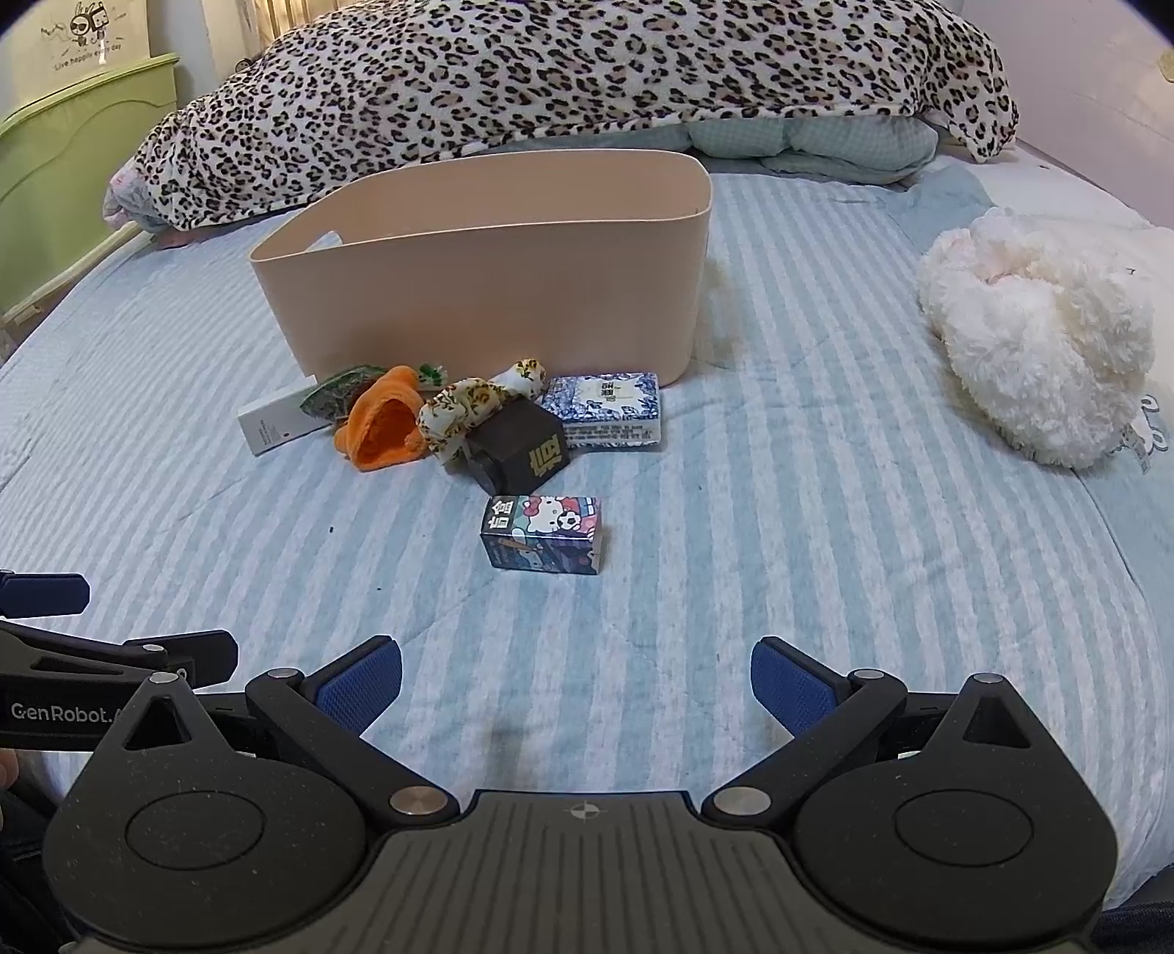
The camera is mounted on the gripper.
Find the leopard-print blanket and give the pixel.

(573, 80)

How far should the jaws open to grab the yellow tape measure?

not visible

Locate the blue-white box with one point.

(608, 410)

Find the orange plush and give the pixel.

(386, 430)

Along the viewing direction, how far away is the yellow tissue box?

not in this picture

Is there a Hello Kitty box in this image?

yep

